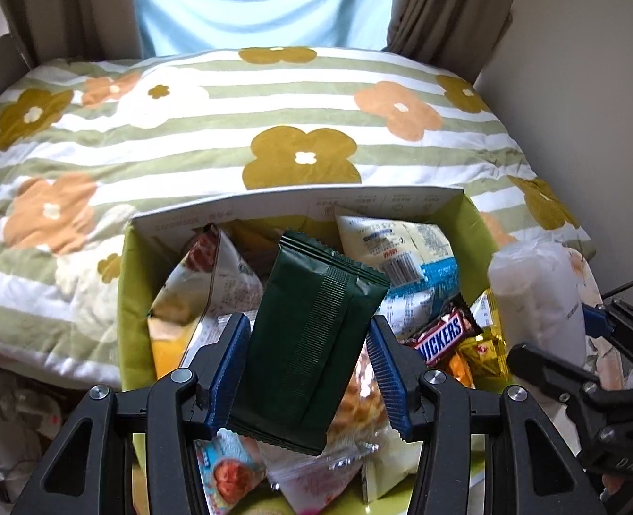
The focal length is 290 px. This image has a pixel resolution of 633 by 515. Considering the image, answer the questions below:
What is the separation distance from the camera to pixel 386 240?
0.23 meters

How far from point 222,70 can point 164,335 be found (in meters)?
0.93

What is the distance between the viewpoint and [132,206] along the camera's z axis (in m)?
0.54

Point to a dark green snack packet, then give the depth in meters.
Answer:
(309, 340), 0.113 meters

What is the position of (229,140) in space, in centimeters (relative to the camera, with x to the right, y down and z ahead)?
(-21.8, -29.3, 66.3)

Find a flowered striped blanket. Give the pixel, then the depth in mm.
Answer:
[234, 124], 691 mm

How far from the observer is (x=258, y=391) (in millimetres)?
108

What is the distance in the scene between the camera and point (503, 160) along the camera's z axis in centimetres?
81.9

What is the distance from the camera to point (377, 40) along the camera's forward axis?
1030 mm

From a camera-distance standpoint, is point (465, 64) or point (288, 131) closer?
point (288, 131)

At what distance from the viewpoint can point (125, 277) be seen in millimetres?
178

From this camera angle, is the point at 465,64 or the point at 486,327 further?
the point at 465,64

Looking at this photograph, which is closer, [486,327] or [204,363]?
[204,363]

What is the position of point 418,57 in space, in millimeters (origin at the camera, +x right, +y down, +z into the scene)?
(487, -929, 1062)

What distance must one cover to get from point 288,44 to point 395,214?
1.14 m

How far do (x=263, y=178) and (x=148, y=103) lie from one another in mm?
483

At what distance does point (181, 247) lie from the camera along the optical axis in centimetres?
24.2

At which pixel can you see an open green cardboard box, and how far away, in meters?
(132,297), 0.182 meters

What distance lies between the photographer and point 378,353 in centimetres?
10.4

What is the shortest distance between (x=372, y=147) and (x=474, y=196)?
31.9 cm
